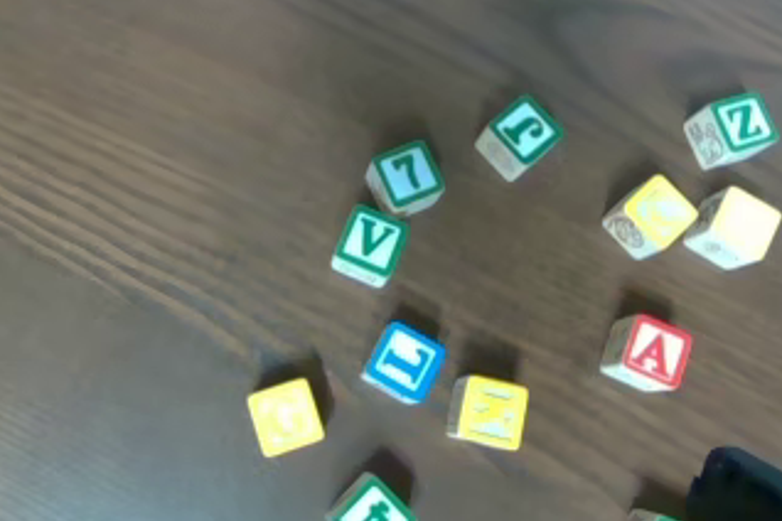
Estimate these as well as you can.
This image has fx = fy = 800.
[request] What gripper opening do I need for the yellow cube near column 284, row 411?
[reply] 3.0 cm
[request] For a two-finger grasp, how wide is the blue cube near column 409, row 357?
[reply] 3.2 cm
